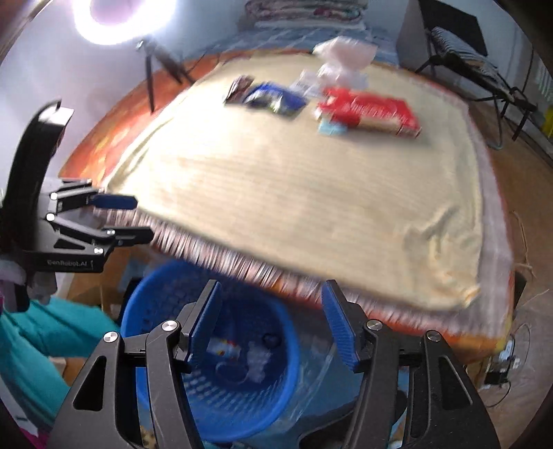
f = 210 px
Say how much deeper the spot at pixel column 344, row 161 sits than the spot at pixel column 121, row 244. I need it in cm. No need to be exact. Answer: 8 centimeters
Can you tell how far the spot at pixel column 339, row 167 is from the camera, in cm? No need to be exact. Answer: 22 centimeters
Between the spot at pixel column 311, row 241 and the spot at pixel column 310, row 159, what's closest to the camera? Answer: The spot at pixel column 311, row 241
Tell me the distance from the camera to the spot at pixel column 406, row 274. I need it in cm. No need to be exact. Answer: 17 centimeters
Please report the distance between the lens and the spot at pixel column 427, row 191. I need it in cm. No need to be exact. Answer: 20 centimeters
Work out how far the spot at pixel column 121, row 244 is from the spot at pixel column 344, row 161. I need it in cm. No need to be exact. Answer: 25 centimeters
